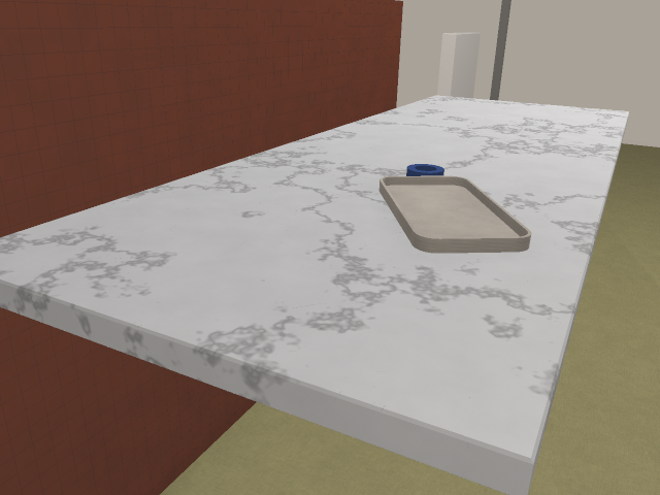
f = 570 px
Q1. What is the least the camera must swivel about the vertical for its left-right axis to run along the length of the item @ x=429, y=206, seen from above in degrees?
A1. 85 deg.

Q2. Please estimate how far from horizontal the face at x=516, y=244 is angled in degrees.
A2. 90 deg.

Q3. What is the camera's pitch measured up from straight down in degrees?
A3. 68 deg.

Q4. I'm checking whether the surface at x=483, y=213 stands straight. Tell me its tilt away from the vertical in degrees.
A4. 90 deg.

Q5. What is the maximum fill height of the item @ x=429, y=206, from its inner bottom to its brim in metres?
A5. 0.012 meters.

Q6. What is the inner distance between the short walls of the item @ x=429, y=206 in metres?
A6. 0.237 meters.

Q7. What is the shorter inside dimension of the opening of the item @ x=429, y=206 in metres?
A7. 0.119 meters.

